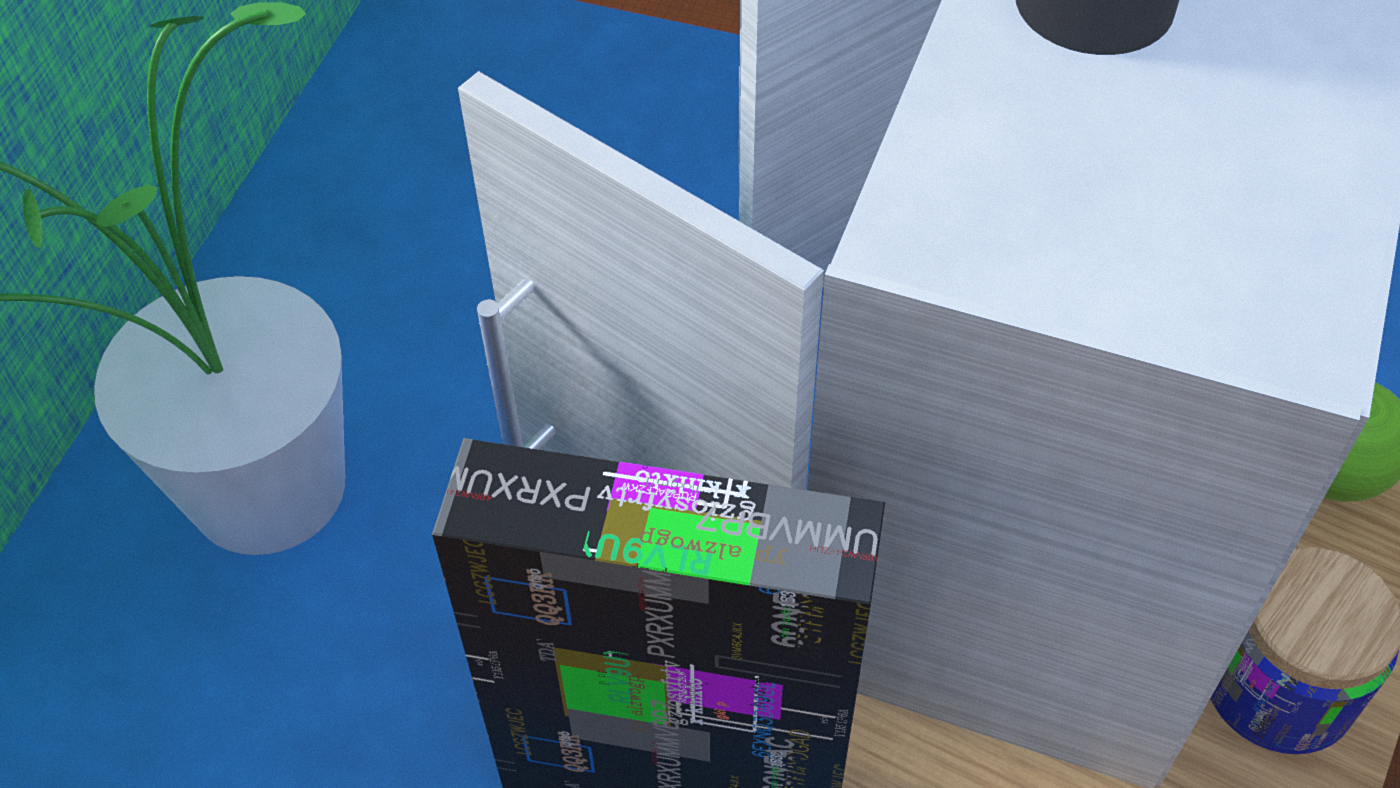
### Depth to the jar located at x=1311, y=654, please. [cm]
~88 centimeters.

### Depth to pixel x=890, y=559, please. [cm]
~84 centimeters.

### Depth to pixel x=347, y=344, please. [cm]
~113 centimeters.

### Depth to the box located at x=656, y=620, please. [cm]
~73 centimeters.

